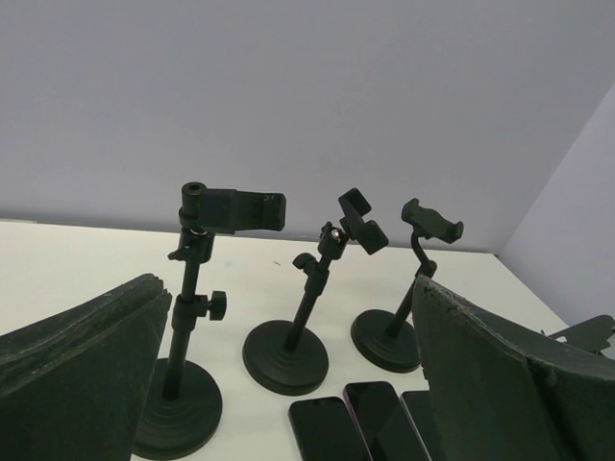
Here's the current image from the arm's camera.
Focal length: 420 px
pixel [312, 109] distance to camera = 66.2 cm
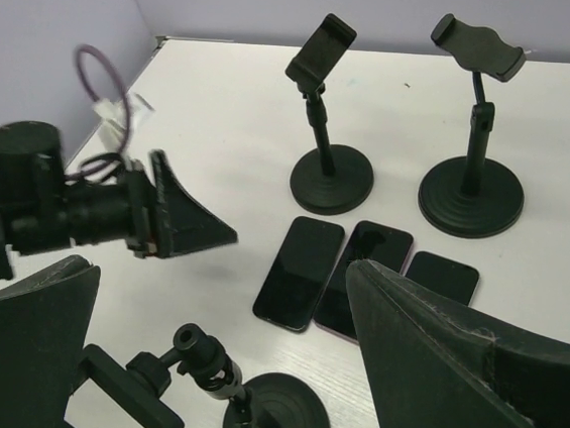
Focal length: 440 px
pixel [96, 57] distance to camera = 83.6 cm
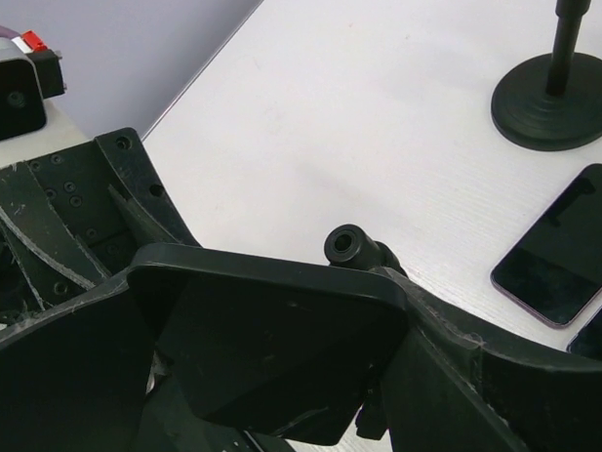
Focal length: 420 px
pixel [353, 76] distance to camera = 55.7 cm
